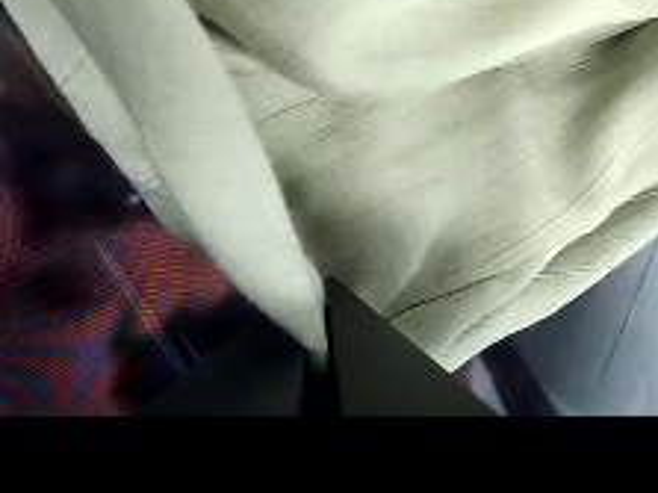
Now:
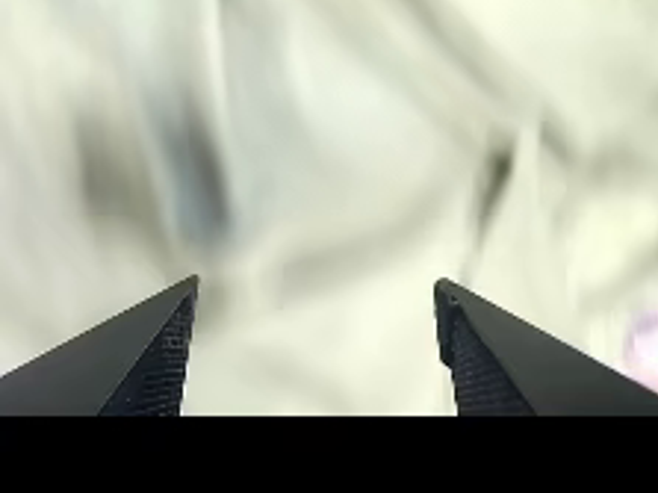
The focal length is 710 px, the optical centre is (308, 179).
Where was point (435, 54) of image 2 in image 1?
out of view
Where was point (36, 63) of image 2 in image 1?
out of view
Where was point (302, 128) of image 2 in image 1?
out of view
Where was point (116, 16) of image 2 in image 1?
out of view
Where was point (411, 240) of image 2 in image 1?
out of view
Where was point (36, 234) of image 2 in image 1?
out of view
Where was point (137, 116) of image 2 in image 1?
out of view
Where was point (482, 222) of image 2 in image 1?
out of view
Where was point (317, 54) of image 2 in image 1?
out of view
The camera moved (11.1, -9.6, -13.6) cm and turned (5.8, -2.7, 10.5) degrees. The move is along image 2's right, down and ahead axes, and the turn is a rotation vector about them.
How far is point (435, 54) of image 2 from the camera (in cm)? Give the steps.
Match in image 1: out of view, so can't triangulate
Depth by eye ≈ 40.2 cm
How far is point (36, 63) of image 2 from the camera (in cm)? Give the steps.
Match in image 1: out of view, so can't triangulate
Depth by eye ≈ 29.3 cm
